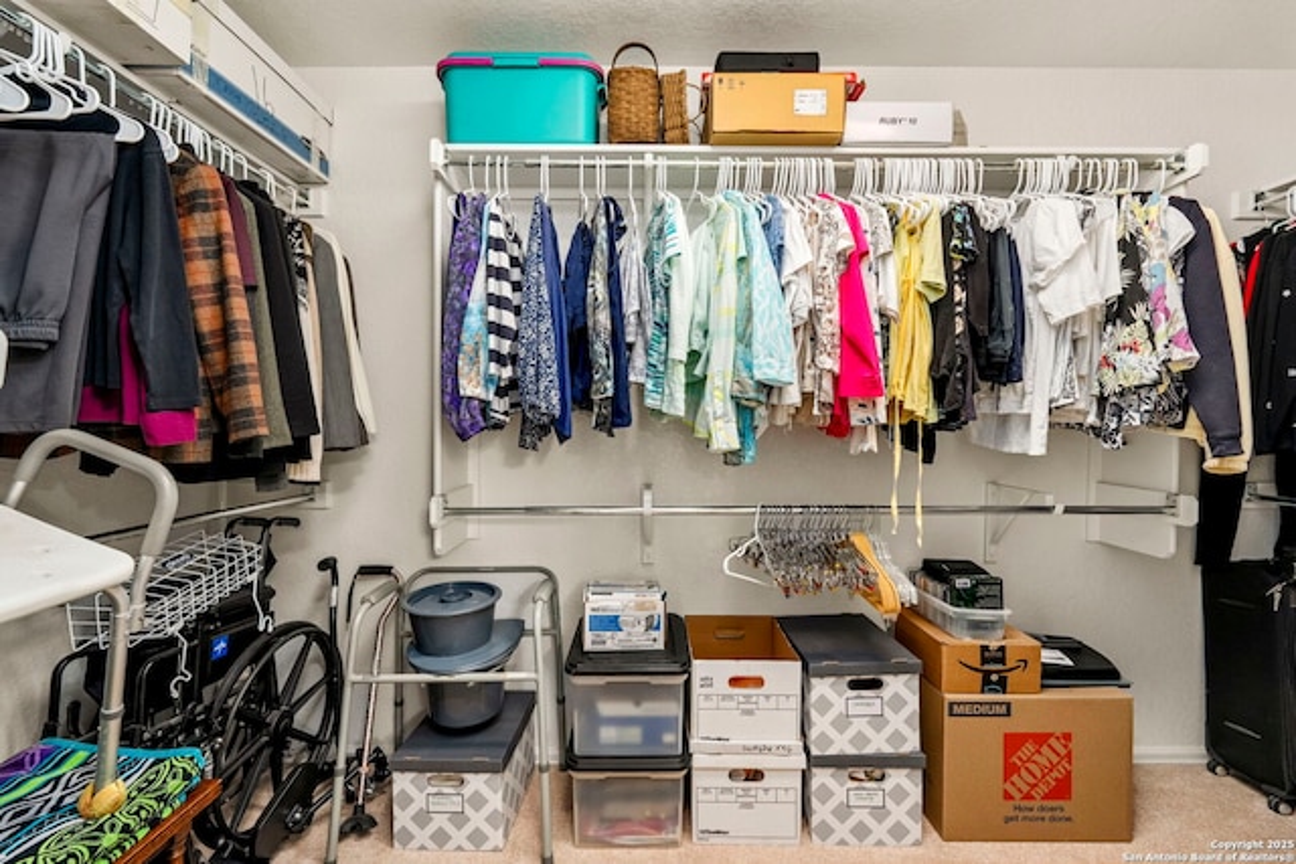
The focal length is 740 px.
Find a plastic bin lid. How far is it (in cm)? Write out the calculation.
Pixel: (519, 61)
Edges: (438, 61), (602, 67)
Apparent size = √((602 - 438)² + (67 - 61)²) = 164 px
Physical size ≈ 45.5 cm
Depth = focal length × physical size / apparent size = 740 × 45.5 / 164 = 205.3 cm
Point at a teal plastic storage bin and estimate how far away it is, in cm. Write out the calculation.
Pixel: (521, 98)
Edges: (446, 96), (602, 100)
Apparent size = √((602 - 446)² + (100 - 96)²) = 156 px
Physical size ≈ 43.9 cm
Depth = focal length × physical size / apparent size = 740 × 43.9 / 156 = 208.2 cm
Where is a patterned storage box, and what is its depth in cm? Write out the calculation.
Pixel: (464, 782)
Edges: (393, 844), (533, 711)
Apparent size = √((533 - 393)² + (844 - 711)²) = 193 px
Physical size ≈ 51.5 cm
Depth = focal length × physical size / apparent size = 740 × 51.5 / 193 = 197.5 cm
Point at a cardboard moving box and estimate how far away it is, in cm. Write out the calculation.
Pixel: (1029, 765)
Edges: (928, 761), (1130, 767)
Apparent size = √((1130 - 928)² + (767 - 761)²) = 202 px
Physical size ≈ 54.6 cm
Depth = focal length × physical size / apparent size = 740 × 54.6 / 202 = 200.0 cm
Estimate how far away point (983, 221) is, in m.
1.98
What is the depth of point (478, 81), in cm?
206.6
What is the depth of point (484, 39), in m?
2.25
